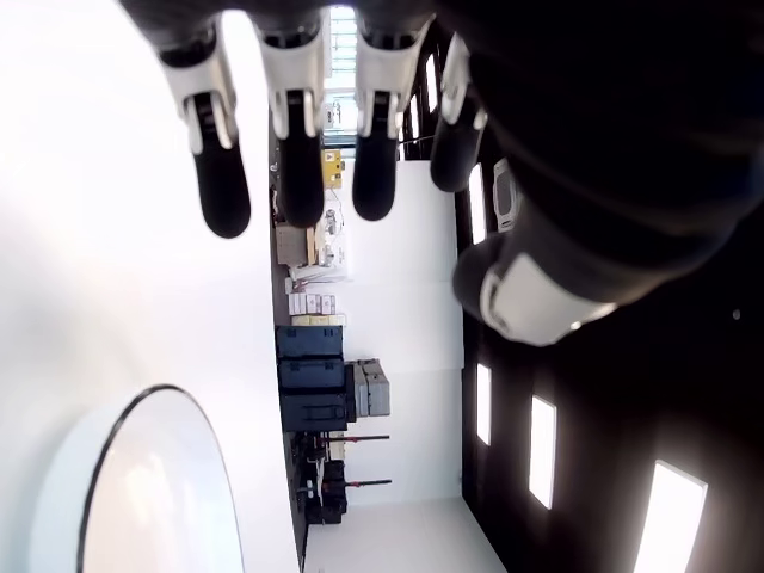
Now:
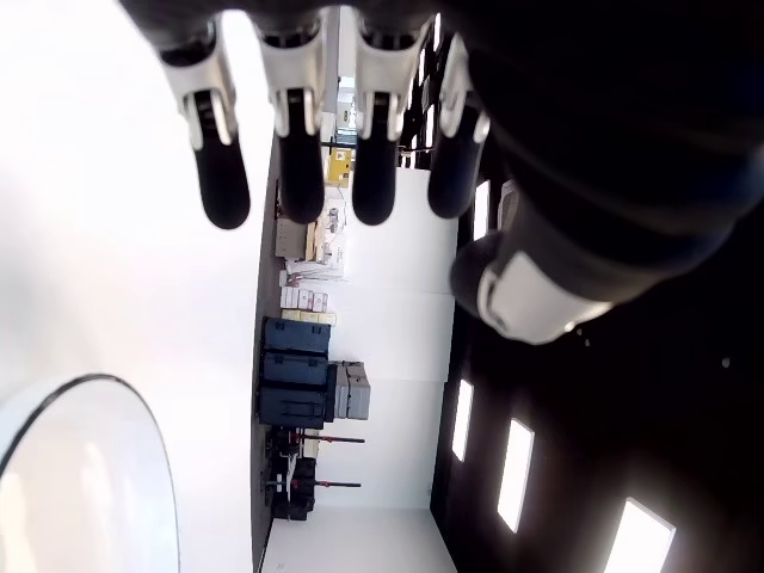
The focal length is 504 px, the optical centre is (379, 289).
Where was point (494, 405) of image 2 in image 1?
[514, 385]
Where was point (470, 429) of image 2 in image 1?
[493, 412]
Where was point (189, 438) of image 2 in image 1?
[230, 446]
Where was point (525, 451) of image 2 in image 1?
[551, 427]
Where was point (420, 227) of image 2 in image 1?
[421, 218]
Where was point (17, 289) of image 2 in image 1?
[66, 313]
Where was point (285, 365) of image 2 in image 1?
[302, 371]
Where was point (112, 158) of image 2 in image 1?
[135, 180]
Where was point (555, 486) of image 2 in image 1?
[584, 458]
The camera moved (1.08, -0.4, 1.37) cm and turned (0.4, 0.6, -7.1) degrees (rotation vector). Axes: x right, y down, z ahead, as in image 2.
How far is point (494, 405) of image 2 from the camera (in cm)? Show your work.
In image 1: (514, 385)
Lens distortion: small
Corrected for the turn = (514, 385) rotated by (-0.4, -0.6, 7.1) degrees = (495, 404)
Disparity in x = 495 - 494 = 1 px, too small to triangulate
Depth: about 390.2 cm
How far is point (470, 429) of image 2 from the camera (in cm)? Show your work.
In image 1: (493, 412)
Lens distortion: small
Corrected for the turn = (493, 412) rotated by (-0.4, -0.6, 7.1) degrees = (471, 428)
Disparity in x = 471 - 470 = 1 px, too small to triangulate
Depth: about 416.0 cm
